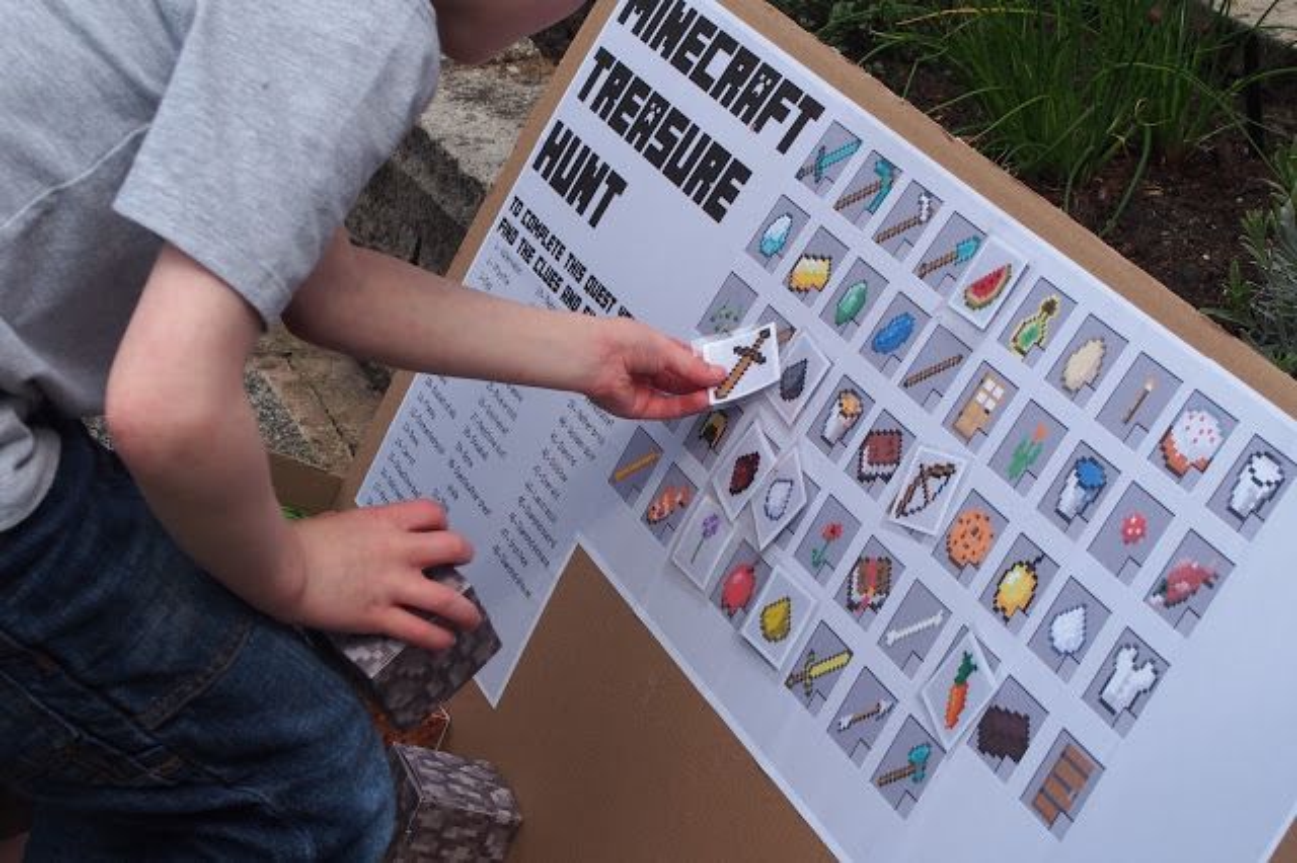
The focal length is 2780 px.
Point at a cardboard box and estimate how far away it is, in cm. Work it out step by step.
Pixel: (418, 667)
Edges: (367, 687), (489, 624)
Apparent size = sqrt((489 - 367)^2 + (687 - 624)^2) = 137 px
Real size ≈ 8.5 cm
Distance from the camera = focal length * real size / apparent size = 2780 * 8.5 / 137 = 172.5 cm
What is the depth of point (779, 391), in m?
1.80
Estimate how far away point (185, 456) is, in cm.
146.9
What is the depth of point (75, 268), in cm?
153.9
